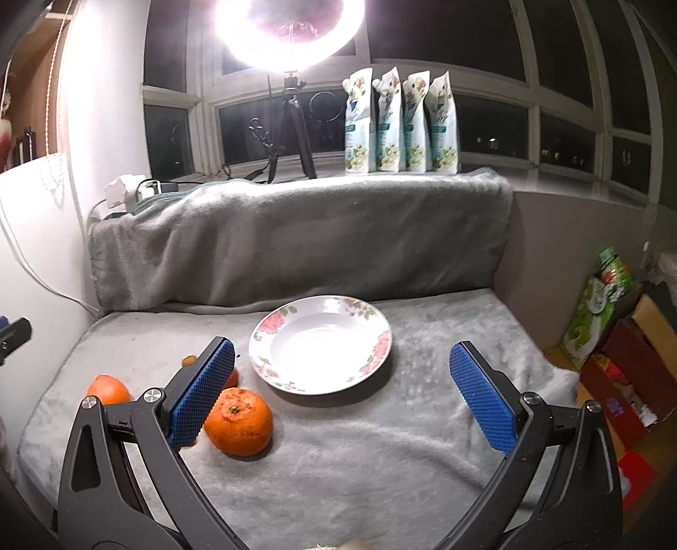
how far between the point at 373,100 and the point at 296,161
Give it in cm.
Answer: 68
Can you measure the point at 444,116 to the point at 474,107 (cm)?
Answer: 77
depth of the point at 381,187
Give it in cm.
Answer: 35
In three-dimensional space, how far apart are the point at 345,189 and the point at 381,187 (cm)?
Answer: 5
hey which is further back, the point at 296,161 or the point at 373,100
Answer: point at 296,161
